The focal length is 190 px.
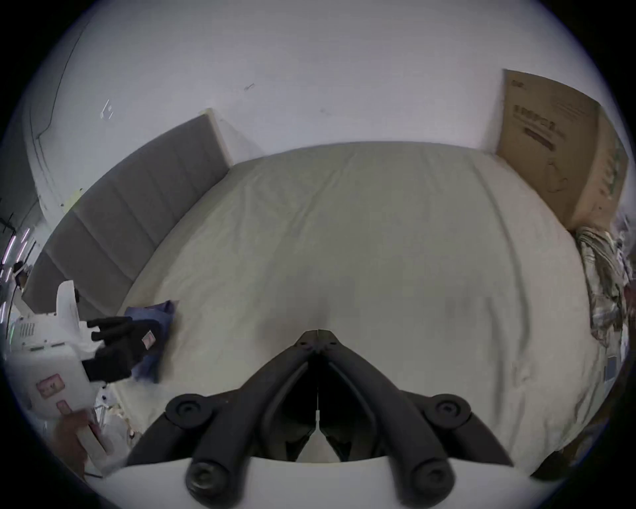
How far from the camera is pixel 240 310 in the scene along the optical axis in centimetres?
30.0

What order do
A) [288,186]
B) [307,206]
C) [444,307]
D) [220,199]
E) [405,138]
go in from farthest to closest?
[405,138] → [220,199] → [288,186] → [307,206] → [444,307]

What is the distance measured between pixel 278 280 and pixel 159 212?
24.36 inches

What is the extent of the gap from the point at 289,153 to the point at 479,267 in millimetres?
888

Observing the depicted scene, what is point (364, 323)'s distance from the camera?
249mm

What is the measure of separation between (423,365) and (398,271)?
0.155 metres

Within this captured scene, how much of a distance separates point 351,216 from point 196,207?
0.644m

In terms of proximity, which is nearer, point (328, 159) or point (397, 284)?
point (397, 284)

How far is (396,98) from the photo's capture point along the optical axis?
1.945 feet

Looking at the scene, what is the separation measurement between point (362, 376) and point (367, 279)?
245 millimetres

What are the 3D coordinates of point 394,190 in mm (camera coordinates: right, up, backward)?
(202, 171, -451)

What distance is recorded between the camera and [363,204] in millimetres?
429

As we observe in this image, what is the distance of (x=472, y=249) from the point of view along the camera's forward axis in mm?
287

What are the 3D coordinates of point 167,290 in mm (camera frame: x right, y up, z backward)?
(-378, -89, -371)

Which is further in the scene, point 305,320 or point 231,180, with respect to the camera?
point 231,180

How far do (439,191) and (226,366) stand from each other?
0.612 metres

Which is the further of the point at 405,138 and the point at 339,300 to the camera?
the point at 405,138

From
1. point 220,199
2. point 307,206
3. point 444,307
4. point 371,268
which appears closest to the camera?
point 444,307

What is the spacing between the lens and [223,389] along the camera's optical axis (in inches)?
8.21

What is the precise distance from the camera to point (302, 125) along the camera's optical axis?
0.770 metres

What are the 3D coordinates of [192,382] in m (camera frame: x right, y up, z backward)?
(-0.205, -0.210, -0.216)

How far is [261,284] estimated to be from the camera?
0.330 metres

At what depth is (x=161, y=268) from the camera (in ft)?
1.456
